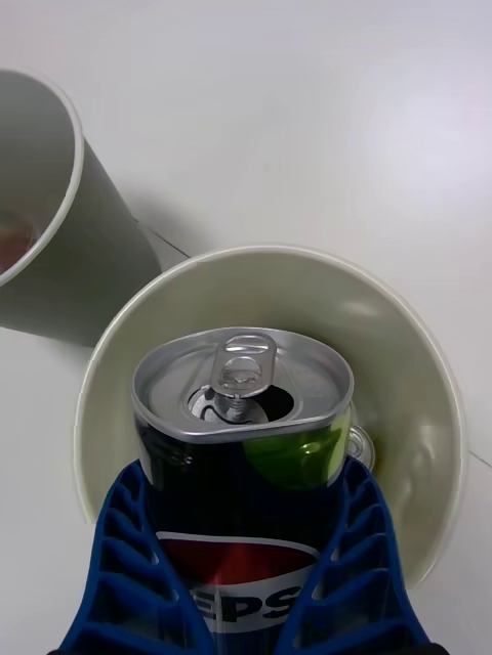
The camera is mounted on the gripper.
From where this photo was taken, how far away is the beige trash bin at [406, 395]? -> 27.4 cm.
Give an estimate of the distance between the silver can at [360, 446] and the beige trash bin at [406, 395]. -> 6.8 cm.
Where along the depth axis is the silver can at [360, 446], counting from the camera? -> 31.9 cm.
